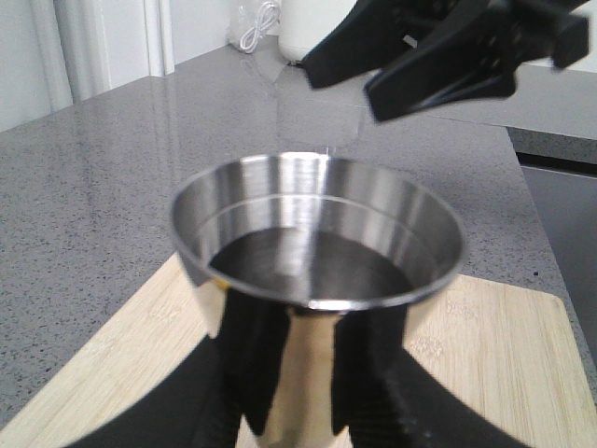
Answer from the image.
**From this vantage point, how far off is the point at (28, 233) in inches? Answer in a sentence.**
Judging by eye, the point at (28, 233) is 15.2 inches from the camera.

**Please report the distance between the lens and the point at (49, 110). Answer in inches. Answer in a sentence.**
The estimated depth of the point at (49, 110) from the camera is 25.4 inches.

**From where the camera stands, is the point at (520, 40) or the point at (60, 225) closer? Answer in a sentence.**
The nearer to the camera, of the point at (520, 40) and the point at (60, 225), is the point at (520, 40).

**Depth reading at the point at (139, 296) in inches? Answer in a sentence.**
In this image, the depth of the point at (139, 296) is roughly 11.9 inches.

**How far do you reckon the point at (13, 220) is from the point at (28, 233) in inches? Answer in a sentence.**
The segment joining the point at (13, 220) and the point at (28, 233) has a length of 1.1 inches.

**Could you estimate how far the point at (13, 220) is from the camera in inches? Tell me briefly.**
The camera depth at the point at (13, 220) is 15.8 inches.

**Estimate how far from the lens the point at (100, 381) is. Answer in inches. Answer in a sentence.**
In this image, the depth of the point at (100, 381) is roughly 9.5 inches.

